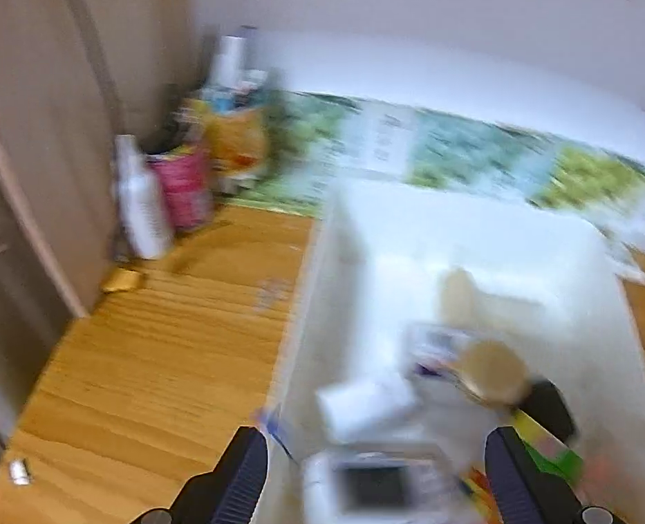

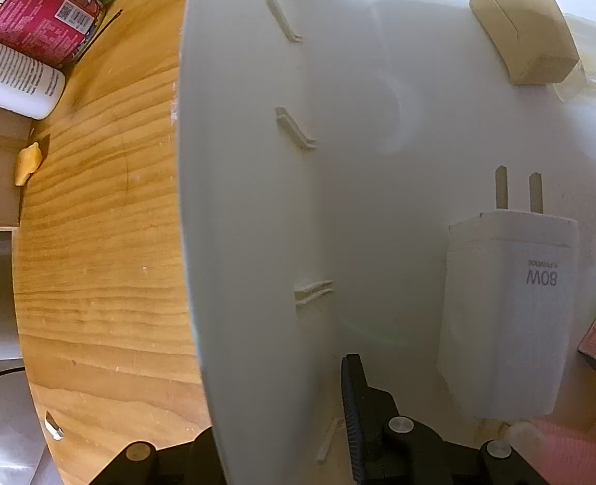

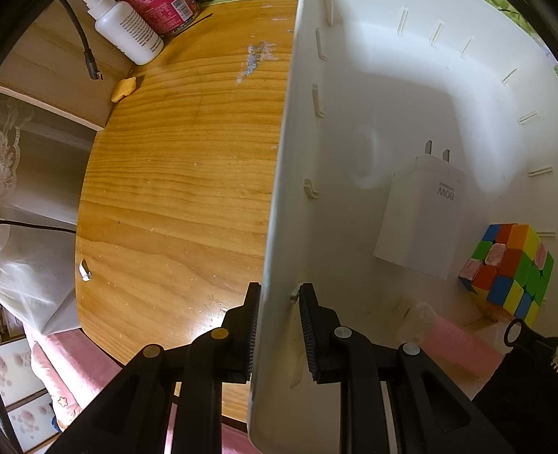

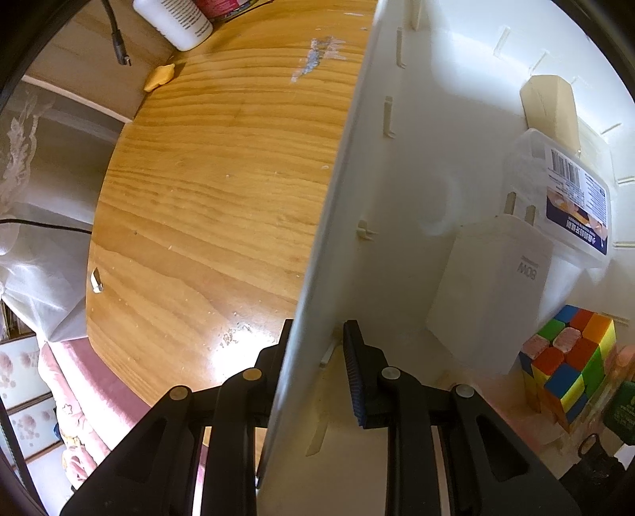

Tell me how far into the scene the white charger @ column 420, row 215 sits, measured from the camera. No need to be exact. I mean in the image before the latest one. 81 mm
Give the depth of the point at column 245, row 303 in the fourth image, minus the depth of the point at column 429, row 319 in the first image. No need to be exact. -181 mm
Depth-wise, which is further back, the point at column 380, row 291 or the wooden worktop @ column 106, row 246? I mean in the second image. The wooden worktop @ column 106, row 246
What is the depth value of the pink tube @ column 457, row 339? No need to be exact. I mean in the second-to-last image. 89 mm
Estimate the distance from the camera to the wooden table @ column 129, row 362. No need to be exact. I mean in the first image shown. 302 mm
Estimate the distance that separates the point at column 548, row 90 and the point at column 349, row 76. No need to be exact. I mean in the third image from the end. 100 mm
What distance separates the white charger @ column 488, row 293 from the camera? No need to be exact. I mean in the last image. 76 mm
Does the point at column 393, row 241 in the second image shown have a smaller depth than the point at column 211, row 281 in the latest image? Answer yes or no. Yes
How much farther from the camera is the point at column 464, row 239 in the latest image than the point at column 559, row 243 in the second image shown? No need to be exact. 43 mm
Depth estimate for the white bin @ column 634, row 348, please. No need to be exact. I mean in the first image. 225 mm
